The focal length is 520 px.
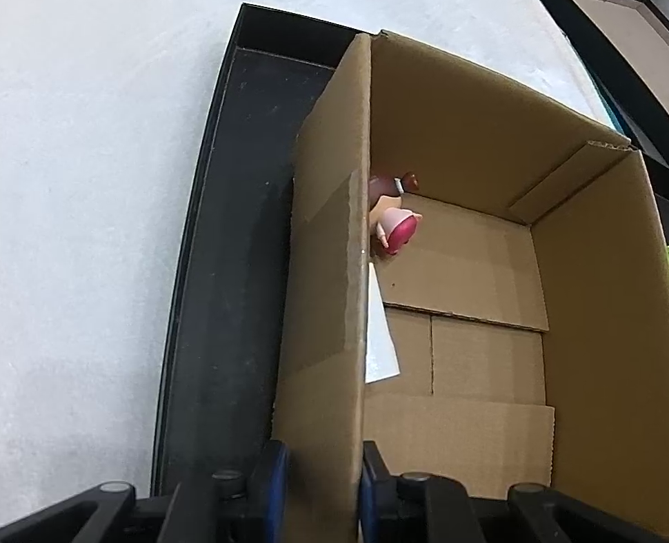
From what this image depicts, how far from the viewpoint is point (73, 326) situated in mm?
210

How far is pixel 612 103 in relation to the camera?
0.508 m

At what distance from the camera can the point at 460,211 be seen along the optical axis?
297 mm

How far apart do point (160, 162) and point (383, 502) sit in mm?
213

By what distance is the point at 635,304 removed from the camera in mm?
225

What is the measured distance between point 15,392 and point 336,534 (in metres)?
0.156

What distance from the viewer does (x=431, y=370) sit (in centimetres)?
25.4

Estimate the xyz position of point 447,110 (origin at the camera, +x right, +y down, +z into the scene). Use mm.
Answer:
(53, -77, 232)

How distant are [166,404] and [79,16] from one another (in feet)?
0.824

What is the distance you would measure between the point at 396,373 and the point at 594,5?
69.7 cm

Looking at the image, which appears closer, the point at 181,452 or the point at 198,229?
the point at 181,452

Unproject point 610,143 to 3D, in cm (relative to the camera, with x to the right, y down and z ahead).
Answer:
(14.5, -7.1, 23.9)

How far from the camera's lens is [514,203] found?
0.292 m

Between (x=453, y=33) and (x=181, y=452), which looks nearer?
(x=181, y=452)

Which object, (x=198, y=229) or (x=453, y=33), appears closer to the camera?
(x=198, y=229)

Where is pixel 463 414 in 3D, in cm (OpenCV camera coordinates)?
(6.4, 7.0, 24.3)

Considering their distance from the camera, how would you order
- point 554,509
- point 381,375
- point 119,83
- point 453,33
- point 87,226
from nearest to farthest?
point 554,509 < point 381,375 < point 87,226 < point 119,83 < point 453,33

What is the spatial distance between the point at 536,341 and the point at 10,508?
11.35 inches

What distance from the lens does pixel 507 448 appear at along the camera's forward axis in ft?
0.803

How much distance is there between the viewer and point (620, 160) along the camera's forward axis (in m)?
0.245

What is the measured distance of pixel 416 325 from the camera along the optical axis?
10.29 inches

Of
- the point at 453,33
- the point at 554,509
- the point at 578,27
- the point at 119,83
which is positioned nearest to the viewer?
the point at 554,509

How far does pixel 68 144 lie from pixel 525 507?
0.857ft
